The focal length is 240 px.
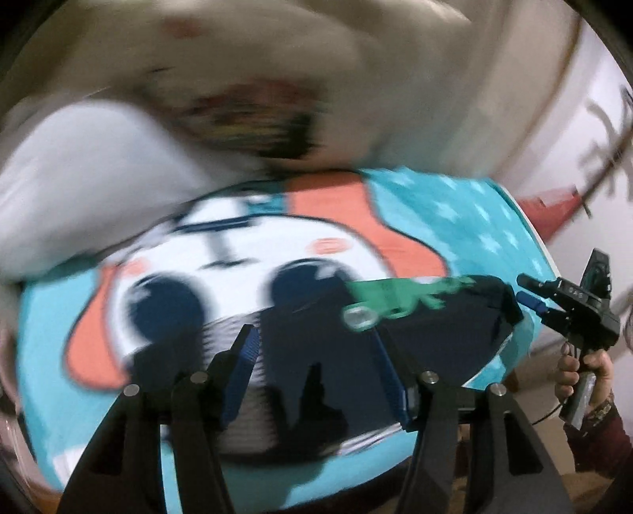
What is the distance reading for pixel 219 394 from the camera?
66mm

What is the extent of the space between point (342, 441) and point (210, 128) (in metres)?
0.321

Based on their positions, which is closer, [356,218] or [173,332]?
[173,332]

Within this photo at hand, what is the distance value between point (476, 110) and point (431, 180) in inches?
7.65

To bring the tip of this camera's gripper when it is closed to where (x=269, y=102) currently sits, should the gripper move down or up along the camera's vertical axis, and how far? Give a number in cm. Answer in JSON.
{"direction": "up", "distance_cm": 19.7}

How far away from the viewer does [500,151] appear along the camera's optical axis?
18.31 inches

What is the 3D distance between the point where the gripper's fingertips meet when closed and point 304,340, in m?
0.080

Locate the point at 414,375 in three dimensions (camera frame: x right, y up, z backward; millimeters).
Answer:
(34, -37, -72)

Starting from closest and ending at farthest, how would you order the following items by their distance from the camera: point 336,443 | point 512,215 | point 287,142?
1. point 336,443
2. point 287,142
3. point 512,215

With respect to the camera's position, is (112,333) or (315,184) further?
(315,184)

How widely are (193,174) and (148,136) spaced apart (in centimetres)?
8.0

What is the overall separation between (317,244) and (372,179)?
0.176 m

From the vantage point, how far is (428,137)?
390 millimetres

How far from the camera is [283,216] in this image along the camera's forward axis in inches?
12.03

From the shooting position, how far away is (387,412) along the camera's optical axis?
0.162 metres

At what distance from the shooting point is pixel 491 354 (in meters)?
0.198

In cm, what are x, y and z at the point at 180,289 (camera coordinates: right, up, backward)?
(-14.4, -2.6, -23.1)

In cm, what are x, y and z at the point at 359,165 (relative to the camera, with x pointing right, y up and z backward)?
(8.0, 17.8, -40.2)

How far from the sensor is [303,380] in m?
0.170

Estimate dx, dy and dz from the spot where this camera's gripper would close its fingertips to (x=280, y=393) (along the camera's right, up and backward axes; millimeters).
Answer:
(-26, -60, -32)

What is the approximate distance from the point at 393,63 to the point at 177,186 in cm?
28.1

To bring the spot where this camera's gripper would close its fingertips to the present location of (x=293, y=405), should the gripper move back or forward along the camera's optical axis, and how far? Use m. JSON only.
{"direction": "forward", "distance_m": 0.028}

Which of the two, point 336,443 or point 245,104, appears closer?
point 336,443

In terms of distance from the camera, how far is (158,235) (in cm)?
25.4

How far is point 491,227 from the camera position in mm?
421

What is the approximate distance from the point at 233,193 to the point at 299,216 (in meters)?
0.098

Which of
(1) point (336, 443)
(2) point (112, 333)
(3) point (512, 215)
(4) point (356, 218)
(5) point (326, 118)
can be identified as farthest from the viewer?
(3) point (512, 215)
